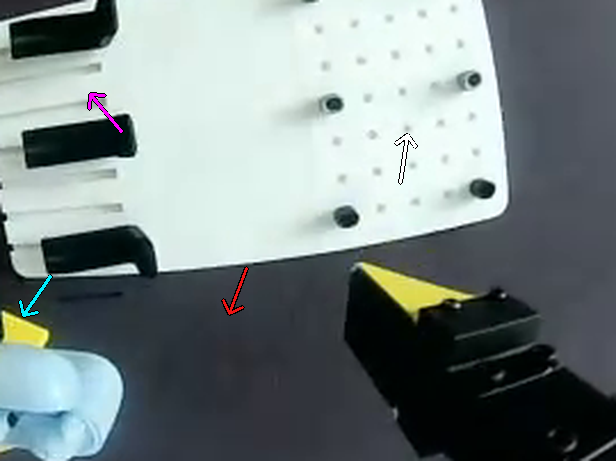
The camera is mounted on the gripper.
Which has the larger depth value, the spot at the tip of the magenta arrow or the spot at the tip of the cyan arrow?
the spot at the tip of the cyan arrow
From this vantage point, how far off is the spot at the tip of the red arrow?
278 mm
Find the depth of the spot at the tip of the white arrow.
254 mm
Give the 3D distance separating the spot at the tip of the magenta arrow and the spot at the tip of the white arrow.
174 mm
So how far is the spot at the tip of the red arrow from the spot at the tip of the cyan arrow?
133 mm
